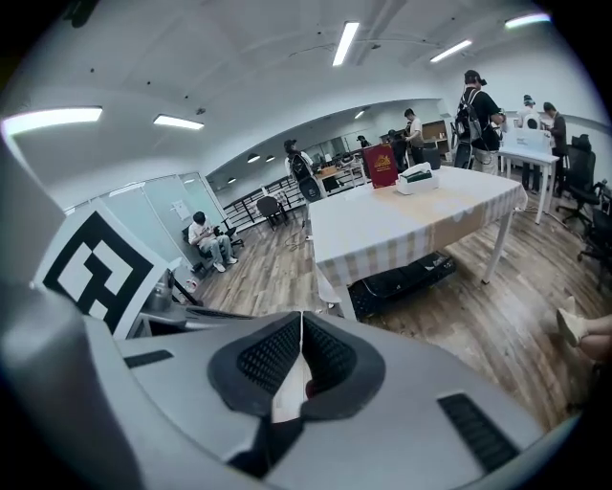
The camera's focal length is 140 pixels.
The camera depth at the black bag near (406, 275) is 3 ft.
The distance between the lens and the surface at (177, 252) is 8 ft.
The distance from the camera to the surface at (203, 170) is 12 ft.
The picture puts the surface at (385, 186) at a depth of 3 ft.
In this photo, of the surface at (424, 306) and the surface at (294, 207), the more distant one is the surface at (294, 207).
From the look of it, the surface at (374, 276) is 3 ft from the camera.
